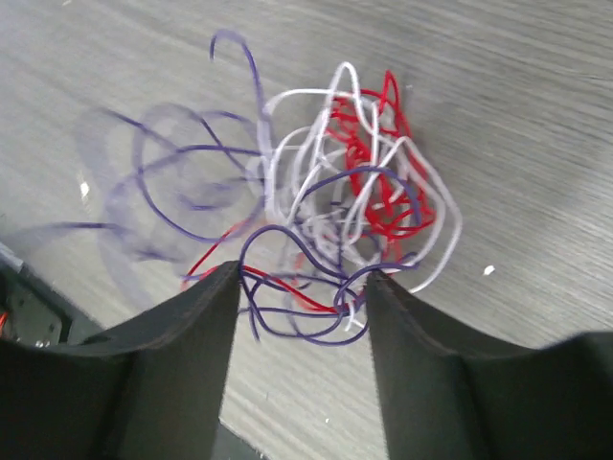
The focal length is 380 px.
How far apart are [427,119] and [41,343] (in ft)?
1.180

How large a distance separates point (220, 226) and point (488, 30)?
0.574ft

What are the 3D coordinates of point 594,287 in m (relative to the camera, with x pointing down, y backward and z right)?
(0.026, -0.164, 0.126)

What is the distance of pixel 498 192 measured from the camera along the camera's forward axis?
0.563 ft

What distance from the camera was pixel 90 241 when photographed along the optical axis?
0.287 meters

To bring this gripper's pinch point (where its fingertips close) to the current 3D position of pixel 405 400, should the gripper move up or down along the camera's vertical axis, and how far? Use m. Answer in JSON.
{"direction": "down", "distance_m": 0.023}

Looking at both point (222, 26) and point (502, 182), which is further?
point (222, 26)

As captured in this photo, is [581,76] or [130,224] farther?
[130,224]

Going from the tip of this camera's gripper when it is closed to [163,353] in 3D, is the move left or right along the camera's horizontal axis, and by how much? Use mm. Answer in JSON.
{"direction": "left", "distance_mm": 26}

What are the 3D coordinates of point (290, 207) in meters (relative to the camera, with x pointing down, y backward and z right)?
(-0.013, -0.212, -0.010)

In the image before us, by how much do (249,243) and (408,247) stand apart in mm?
95

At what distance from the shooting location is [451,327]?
0.086 metres

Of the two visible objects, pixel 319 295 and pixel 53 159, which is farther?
pixel 53 159

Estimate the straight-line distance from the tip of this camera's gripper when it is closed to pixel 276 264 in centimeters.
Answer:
7.8

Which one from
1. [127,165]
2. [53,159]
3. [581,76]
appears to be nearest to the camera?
[581,76]

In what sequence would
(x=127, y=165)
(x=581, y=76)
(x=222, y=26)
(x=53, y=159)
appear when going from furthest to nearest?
1. (x=53, y=159)
2. (x=127, y=165)
3. (x=222, y=26)
4. (x=581, y=76)

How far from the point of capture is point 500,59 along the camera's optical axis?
0.162m

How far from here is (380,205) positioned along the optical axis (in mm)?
176

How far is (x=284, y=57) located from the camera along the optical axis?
0.656 ft

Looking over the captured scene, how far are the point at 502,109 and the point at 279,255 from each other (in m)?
0.137

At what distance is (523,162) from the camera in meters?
0.166

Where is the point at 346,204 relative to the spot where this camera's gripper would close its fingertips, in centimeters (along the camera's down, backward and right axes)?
(-3.1, -5.0, 2.3)

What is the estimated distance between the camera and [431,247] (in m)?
0.188

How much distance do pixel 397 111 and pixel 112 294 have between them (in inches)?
9.70

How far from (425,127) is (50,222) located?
29.6 centimetres

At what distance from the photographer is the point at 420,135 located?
181mm

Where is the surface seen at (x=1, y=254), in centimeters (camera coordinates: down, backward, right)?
(2.2, -33.7, -27.8)
